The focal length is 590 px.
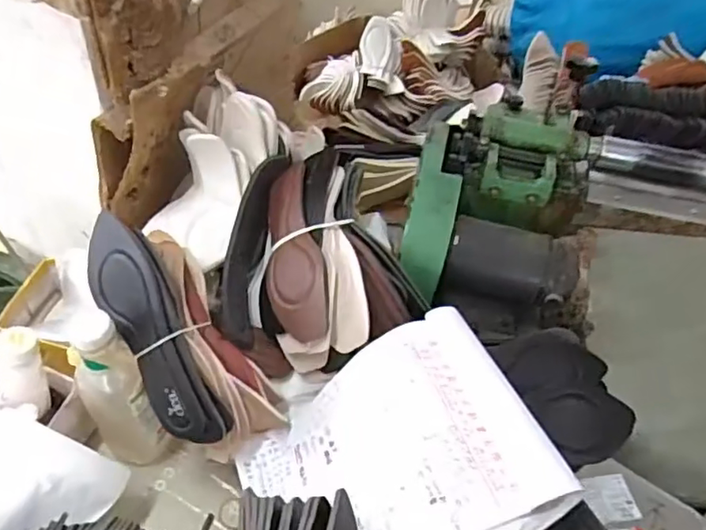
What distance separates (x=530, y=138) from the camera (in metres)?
0.782

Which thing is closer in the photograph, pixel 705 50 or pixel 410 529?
pixel 410 529

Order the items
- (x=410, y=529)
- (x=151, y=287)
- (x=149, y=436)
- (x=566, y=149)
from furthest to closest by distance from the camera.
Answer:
(x=566, y=149), (x=149, y=436), (x=151, y=287), (x=410, y=529)

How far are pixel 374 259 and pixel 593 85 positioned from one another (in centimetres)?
100.5

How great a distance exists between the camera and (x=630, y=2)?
5.168ft

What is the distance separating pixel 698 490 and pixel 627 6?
1191 mm

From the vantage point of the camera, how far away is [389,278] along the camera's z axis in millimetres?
669

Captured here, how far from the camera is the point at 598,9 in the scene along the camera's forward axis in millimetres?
1603

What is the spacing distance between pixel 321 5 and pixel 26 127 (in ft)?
5.362

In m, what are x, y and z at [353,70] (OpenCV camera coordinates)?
(0.001, -0.490, 1.485)

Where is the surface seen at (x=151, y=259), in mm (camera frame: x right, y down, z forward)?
(-204, -5, 581)

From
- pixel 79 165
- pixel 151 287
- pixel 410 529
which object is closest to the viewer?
pixel 410 529

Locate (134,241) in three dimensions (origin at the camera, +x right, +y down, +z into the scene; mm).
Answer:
(-221, -24, 580)

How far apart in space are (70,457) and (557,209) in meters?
0.637

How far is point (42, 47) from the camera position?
2.232 ft

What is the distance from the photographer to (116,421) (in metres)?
0.616

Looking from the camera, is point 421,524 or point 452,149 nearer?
point 421,524

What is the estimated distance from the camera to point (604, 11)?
1599 mm

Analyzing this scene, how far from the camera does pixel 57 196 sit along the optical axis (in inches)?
35.68

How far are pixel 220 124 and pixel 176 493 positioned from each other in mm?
473

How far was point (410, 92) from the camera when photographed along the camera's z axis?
1513mm

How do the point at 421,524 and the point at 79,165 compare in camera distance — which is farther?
the point at 79,165

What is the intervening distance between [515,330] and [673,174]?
0.275 m
